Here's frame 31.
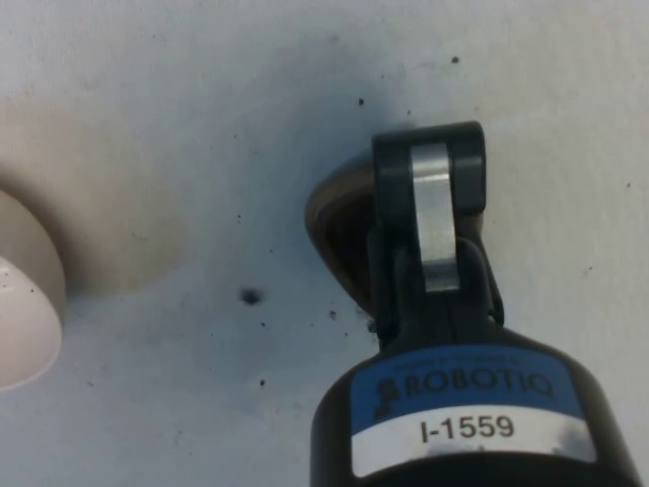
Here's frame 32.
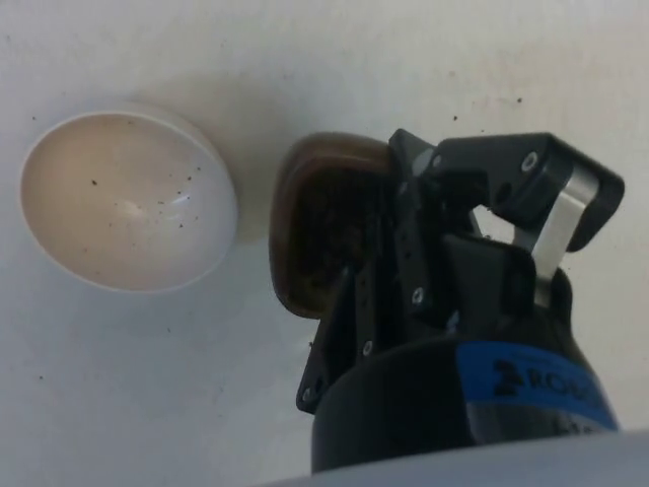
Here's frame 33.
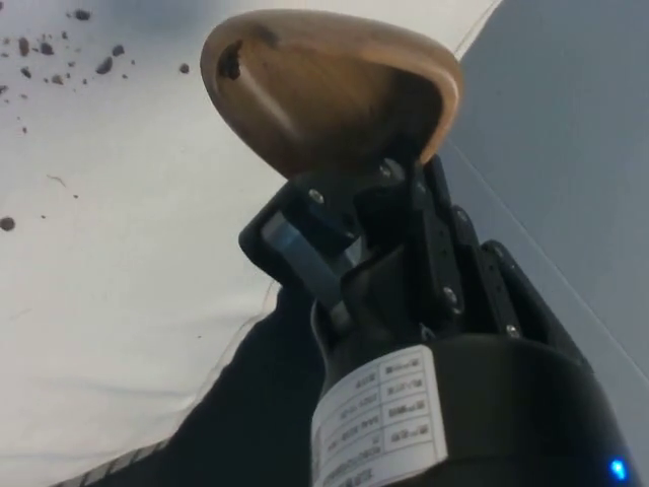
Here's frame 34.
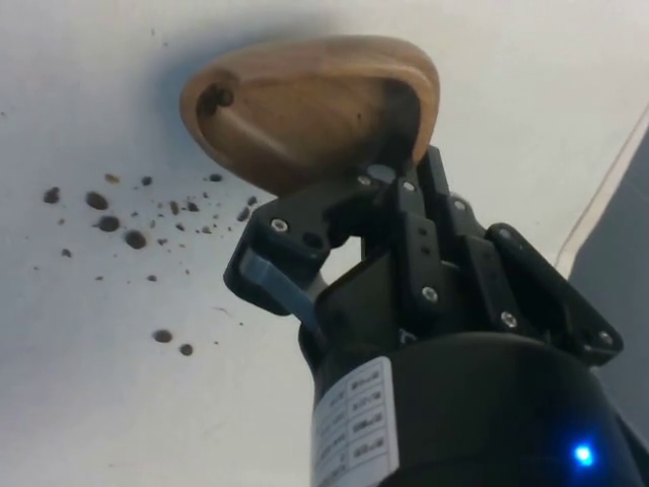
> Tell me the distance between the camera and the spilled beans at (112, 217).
around 29.0 cm
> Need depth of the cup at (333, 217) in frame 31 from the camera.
around 27.7 cm
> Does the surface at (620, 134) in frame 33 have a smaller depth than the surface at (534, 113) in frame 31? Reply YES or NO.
NO
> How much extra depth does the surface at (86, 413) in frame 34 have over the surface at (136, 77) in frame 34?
around 14.0 cm
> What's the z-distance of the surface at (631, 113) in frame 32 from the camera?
around 38.9 cm
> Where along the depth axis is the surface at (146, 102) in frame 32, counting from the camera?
around 36.6 cm
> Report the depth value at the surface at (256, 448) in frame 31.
around 45.4 cm
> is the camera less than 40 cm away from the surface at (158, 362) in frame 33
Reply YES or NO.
NO
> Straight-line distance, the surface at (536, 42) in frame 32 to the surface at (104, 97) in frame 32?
around 25.4 cm
